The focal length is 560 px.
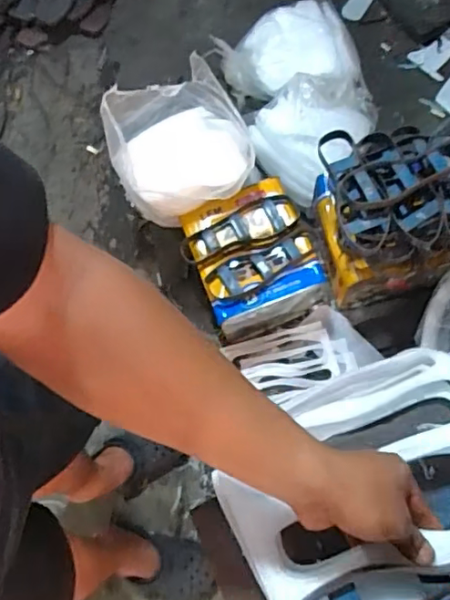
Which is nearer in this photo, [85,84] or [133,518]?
[133,518]

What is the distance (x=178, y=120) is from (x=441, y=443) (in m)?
0.87

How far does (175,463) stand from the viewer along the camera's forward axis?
4.141ft

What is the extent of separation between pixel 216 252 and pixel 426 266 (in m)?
0.43

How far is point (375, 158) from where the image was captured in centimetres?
101.5

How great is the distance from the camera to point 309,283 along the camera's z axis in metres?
1.10

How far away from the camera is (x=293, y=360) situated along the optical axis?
1.28 m

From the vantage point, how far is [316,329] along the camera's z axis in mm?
1283

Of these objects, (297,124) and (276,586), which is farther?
(297,124)

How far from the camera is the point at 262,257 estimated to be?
1.13 metres

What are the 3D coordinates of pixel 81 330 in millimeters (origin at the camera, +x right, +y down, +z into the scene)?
(-84, 17, 338)

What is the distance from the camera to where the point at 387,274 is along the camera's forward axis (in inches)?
43.02

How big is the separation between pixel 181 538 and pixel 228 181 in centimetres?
76.3

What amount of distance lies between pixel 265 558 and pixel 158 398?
21.2cm

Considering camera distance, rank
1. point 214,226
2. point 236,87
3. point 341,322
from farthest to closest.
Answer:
point 236,87 > point 341,322 > point 214,226

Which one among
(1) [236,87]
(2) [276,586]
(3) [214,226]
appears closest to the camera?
(2) [276,586]

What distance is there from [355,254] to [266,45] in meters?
0.66

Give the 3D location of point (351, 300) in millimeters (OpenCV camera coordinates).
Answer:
(289, -4, 1244)

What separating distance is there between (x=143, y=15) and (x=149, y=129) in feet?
2.59

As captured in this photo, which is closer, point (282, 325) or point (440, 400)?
point (440, 400)

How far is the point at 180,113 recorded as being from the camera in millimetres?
1125

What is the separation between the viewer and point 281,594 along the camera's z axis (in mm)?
470

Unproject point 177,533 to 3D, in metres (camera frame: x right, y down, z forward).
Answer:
(-0.097, 0.493, 1.238)
